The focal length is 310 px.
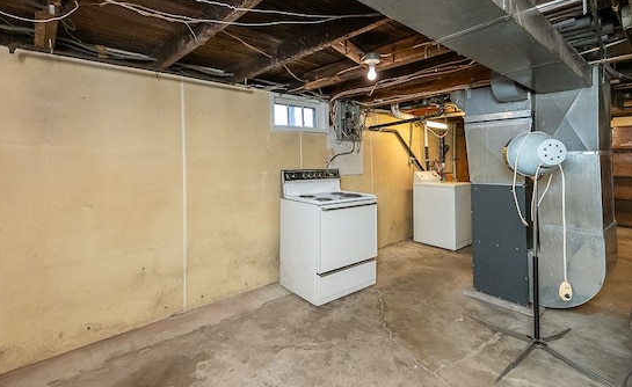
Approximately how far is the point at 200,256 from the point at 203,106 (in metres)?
1.35

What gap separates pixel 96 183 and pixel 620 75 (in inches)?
157

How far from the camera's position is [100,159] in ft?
7.70

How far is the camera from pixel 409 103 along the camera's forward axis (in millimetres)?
3925

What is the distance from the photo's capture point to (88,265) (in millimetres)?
2312

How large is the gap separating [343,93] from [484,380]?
9.12 feet

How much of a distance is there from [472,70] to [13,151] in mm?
3469

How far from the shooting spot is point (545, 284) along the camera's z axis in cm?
255

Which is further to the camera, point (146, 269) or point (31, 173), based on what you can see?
point (146, 269)

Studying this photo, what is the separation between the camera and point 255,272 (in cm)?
323

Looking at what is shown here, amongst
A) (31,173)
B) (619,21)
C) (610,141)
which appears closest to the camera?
(619,21)

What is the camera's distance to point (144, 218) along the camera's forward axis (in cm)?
255

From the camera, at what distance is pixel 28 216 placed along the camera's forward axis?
2.09 metres

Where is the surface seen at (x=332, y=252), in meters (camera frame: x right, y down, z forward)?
(0.15, 0.55, 2.89)

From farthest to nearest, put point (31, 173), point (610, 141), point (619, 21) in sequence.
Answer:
1. point (610, 141)
2. point (31, 173)
3. point (619, 21)

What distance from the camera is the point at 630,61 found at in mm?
2560

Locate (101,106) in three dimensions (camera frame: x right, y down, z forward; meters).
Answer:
(-1.56, -0.63, 2.35)

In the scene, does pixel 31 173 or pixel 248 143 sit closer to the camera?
pixel 31 173

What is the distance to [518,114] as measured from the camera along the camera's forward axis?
101 inches

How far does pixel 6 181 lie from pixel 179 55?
135 centimetres

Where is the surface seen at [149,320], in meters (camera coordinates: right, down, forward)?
(-1.37, 1.05, 2.58)

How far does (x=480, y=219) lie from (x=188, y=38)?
9.02 ft

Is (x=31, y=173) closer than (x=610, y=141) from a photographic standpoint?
Yes
